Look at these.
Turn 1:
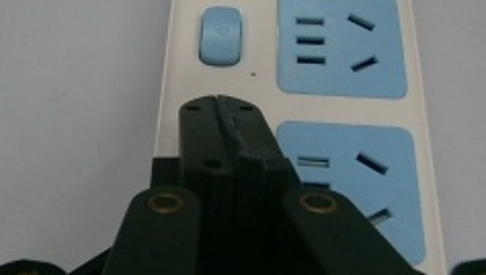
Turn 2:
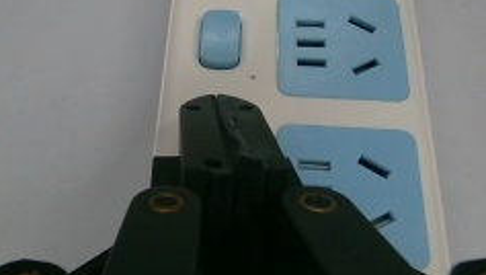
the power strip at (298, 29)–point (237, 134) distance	2.1 in.
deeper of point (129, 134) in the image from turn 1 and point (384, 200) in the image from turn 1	Point (129, 134) in the image from turn 1.
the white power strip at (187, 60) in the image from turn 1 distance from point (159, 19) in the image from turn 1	1.8 in.
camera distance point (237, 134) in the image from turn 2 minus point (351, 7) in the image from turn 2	-1.8 in.
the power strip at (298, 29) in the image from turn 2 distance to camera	5.1 in.
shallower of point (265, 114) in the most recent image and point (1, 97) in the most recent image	Point (265, 114) in the most recent image.
